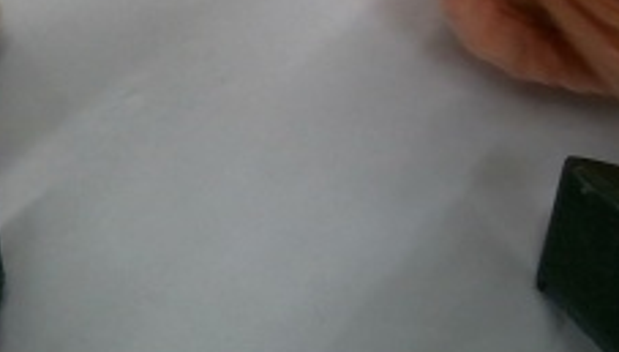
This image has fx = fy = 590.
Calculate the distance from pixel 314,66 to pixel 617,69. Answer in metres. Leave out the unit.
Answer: 0.051
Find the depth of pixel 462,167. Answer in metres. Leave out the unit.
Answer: 0.112
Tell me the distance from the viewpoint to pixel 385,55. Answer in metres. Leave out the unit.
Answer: 0.121
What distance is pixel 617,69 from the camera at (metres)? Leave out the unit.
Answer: 0.105
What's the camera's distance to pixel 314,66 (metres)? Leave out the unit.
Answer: 0.117
